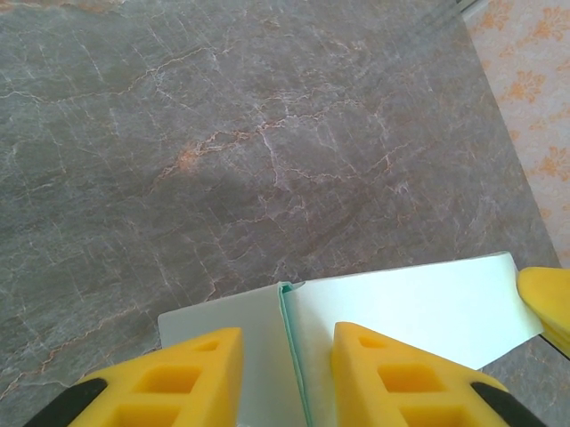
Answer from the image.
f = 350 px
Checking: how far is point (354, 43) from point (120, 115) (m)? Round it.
0.26 metres
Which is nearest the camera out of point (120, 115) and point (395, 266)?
point (120, 115)
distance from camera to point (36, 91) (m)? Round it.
0.17 metres
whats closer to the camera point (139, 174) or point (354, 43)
point (139, 174)
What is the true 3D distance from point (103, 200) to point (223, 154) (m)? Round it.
0.08 metres
